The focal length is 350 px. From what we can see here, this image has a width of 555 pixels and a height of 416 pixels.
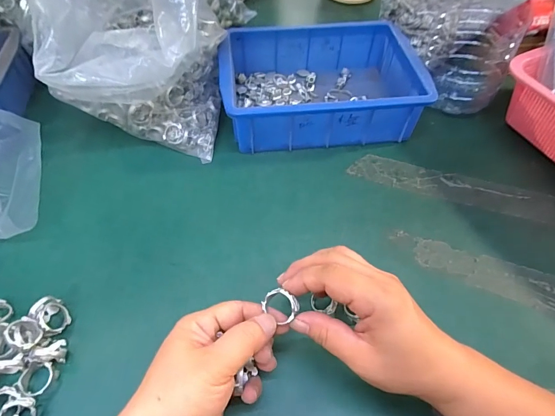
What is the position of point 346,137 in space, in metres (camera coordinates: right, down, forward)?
(0.085, -0.087, 0.431)

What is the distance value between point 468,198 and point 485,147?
10.2 centimetres

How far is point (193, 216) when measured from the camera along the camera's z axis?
373mm

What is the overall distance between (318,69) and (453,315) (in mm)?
382

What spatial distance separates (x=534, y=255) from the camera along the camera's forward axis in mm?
351

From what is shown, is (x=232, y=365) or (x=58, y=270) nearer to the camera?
(x=232, y=365)

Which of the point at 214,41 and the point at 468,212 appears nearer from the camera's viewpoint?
the point at 468,212

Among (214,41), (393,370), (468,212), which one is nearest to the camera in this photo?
(393,370)

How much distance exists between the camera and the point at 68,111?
0.475 meters

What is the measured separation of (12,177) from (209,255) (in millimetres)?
238

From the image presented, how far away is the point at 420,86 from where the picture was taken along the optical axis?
0.407m

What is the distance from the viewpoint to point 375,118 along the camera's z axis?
40.5 centimetres

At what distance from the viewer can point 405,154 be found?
1.425 ft

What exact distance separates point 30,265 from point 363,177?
1.197 feet

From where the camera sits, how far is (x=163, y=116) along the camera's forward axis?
1.396 feet

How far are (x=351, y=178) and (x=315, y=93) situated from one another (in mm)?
155

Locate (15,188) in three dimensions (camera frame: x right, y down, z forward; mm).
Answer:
(-283, -21, 374)

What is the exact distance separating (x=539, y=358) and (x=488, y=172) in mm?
217

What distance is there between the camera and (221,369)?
211mm

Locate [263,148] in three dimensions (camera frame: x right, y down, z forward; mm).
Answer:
(-17, -74, 428)

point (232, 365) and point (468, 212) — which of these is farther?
point (468, 212)

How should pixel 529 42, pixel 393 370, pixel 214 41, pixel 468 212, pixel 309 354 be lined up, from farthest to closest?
pixel 529 42 > pixel 214 41 > pixel 468 212 > pixel 309 354 > pixel 393 370

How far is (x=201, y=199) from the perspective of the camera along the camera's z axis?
0.386 metres
